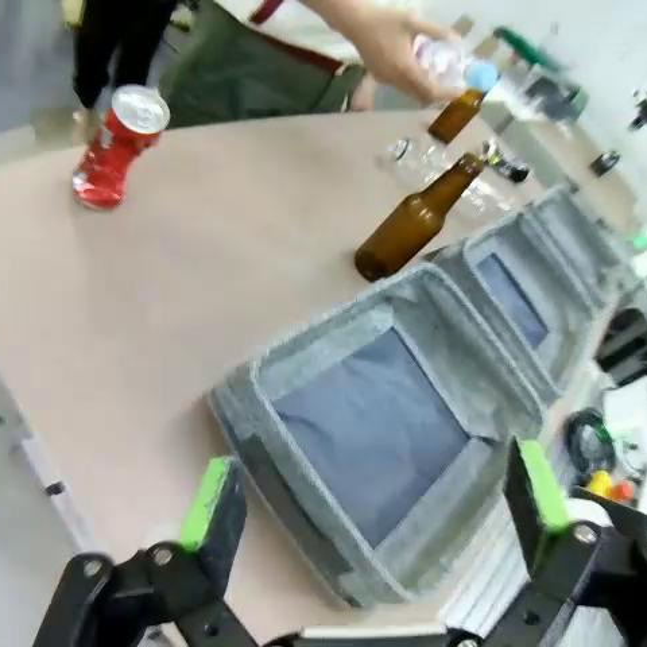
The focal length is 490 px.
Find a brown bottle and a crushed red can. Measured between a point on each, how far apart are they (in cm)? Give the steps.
Brown bottle: pixel (415, 221), depth ≈ 49.4 cm
Crushed red can: pixel (136, 120), depth ≈ 36.5 cm
Offset in the image plane ≈ 26.6 cm
Depth offset = 49.4 − 36.5 = 12.9 cm
Distance = √(offset in the image plane² + depth offset²) = √(26.6² + 12.9²) = 29.6 cm
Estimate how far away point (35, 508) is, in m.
0.99
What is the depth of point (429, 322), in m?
0.52
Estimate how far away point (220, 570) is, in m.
0.11
